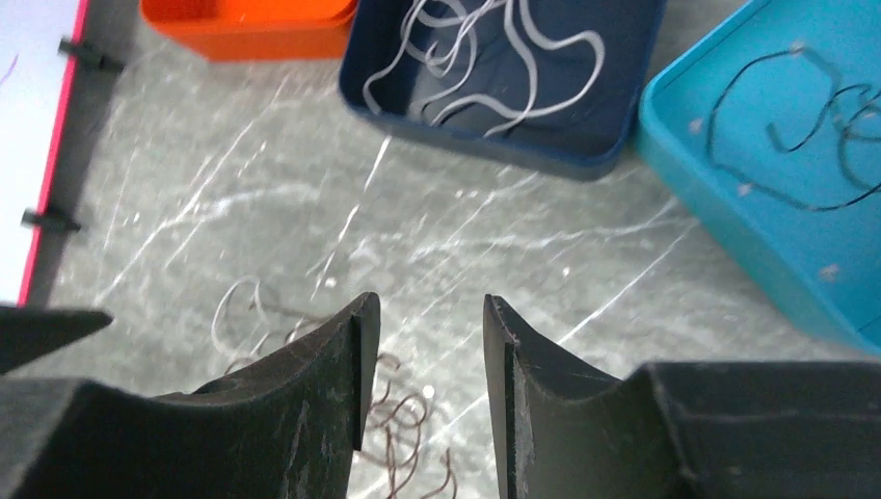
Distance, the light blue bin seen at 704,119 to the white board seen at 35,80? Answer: 526 mm
